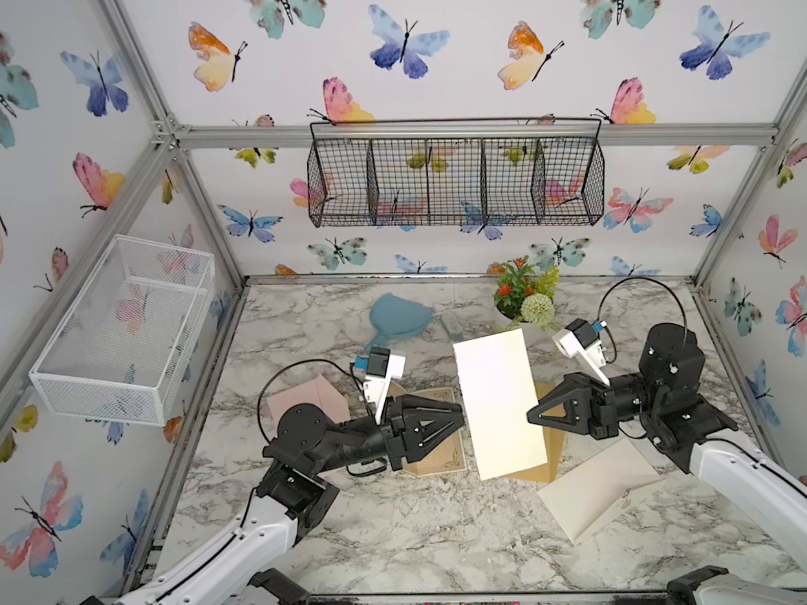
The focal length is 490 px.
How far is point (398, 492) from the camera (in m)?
0.897
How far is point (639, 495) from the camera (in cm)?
86.6
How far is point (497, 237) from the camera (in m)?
1.192
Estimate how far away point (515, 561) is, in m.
0.823
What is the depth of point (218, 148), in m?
0.997
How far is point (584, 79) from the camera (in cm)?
90.3
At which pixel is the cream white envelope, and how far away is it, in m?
(576, 499), 0.882 m
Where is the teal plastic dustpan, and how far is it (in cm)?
(392, 315), 116.6 cm
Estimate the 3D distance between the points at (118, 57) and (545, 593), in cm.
114.2
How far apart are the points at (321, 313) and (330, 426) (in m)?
0.639
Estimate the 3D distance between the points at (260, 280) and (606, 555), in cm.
101.2
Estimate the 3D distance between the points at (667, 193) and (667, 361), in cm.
63.1
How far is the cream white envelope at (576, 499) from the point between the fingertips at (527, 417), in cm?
33.2
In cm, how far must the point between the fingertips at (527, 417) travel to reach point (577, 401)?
6.8
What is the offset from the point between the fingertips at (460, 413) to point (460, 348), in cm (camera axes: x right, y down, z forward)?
0.0, -8.7, 0.0
